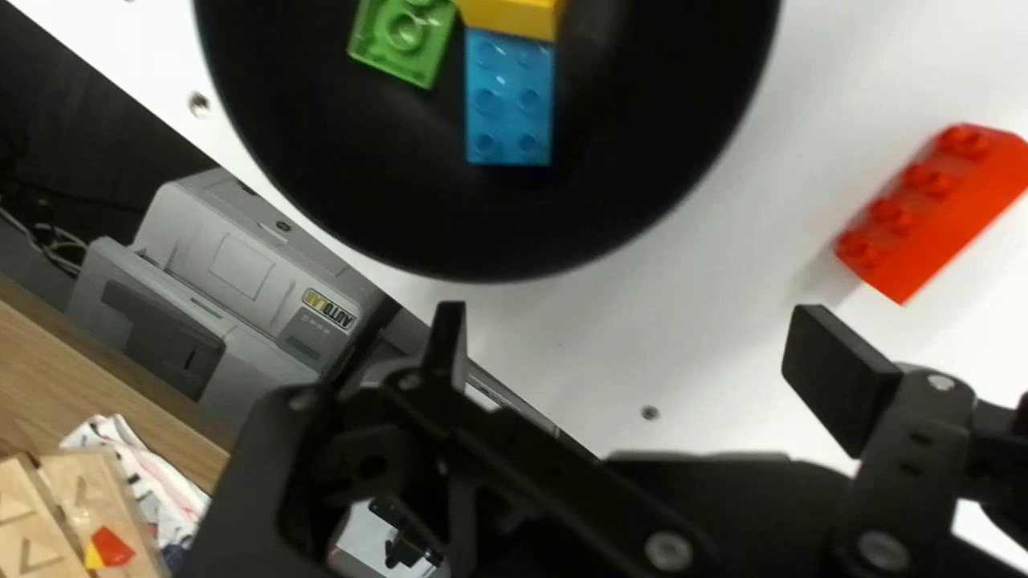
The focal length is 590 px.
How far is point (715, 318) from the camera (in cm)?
26.0
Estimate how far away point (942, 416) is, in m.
0.102
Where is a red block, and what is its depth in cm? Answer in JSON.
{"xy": [961, 183], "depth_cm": 19.8}
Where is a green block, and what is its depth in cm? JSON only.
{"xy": [401, 26], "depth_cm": 21.9}
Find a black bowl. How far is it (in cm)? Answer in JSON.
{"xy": [351, 135], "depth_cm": 22.8}
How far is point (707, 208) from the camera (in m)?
0.243
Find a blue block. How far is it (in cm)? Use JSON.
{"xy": [508, 105], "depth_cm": 21.7}
